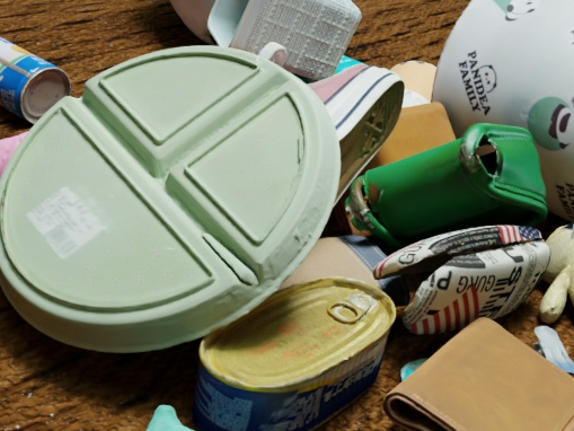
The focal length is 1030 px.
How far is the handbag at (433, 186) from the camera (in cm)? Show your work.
Edges: (343, 203), (540, 167)
Real span ≈ 14.9 cm
Span in the image = √((540 - 343)² + (203 - 167)²) = 200 px
Distance = focal length · real span / span in the image = 1030 · 14.9 / 200 = 76.7 cm
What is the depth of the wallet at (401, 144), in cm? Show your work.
Edges: (334, 223), (447, 114)
Real span ≈ 13.1 cm
Span in the image = √((447 - 334)² + (223 - 114)²) = 157 px
Distance = focal length · real span / span in the image = 1030 · 13.1 / 157 = 85.9 cm
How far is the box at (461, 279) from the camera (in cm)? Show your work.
Edges: (374, 276), (538, 230)
Real span ≈ 12.1 cm
Span in the image = √((538 - 374)² + (276 - 230)²) = 170 px
Distance = focal length · real span / span in the image = 1030 · 12.1 / 170 = 73.3 cm
